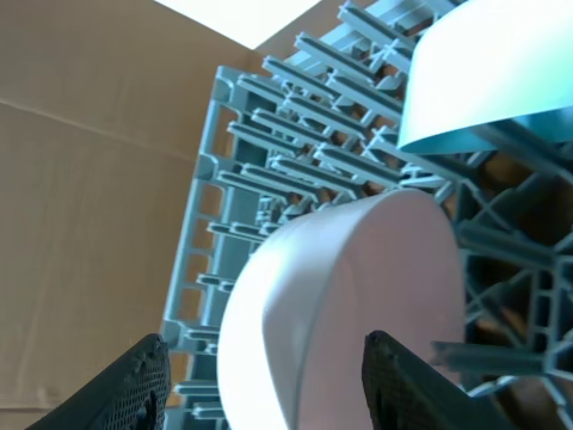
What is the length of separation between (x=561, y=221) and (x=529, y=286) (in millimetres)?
38

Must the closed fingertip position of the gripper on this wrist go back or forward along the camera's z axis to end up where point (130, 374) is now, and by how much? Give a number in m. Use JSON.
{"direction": "back", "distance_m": 0.026}

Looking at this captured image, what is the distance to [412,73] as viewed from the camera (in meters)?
0.166

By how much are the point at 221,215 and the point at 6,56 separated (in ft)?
1.090

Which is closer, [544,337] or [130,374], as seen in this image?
[130,374]

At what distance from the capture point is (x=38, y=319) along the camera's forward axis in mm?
484

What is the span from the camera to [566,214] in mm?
214

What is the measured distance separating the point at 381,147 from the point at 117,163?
0.426 m

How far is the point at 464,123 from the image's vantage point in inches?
5.18

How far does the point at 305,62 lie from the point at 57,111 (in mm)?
325

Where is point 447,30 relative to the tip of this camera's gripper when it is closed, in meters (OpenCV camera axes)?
(0.067, -0.102, 0.052)

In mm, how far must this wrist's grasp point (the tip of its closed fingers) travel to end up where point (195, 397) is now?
357

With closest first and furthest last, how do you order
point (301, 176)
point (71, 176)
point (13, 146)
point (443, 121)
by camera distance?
point (443, 121), point (301, 176), point (13, 146), point (71, 176)

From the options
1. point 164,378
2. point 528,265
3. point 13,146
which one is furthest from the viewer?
point 13,146

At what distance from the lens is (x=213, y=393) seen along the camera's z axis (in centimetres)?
39.2

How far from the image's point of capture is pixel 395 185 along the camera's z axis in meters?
0.299

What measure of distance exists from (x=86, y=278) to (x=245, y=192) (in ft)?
0.854

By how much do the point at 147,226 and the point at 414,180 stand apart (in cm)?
40.7

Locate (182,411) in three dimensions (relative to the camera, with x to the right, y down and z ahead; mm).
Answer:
(-112, 210, 405)

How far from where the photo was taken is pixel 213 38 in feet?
1.996

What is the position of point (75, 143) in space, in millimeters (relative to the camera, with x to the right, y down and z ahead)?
(-282, -95, 500)

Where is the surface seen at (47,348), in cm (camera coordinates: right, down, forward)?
(-31.8, 17.7, 49.1)

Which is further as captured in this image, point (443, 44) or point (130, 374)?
point (443, 44)

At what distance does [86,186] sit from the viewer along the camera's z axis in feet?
1.672

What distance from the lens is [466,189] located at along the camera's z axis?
0.830 ft

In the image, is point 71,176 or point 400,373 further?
point 71,176

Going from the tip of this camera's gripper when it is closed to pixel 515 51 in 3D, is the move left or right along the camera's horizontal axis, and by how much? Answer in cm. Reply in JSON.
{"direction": "right", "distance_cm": 7.7}
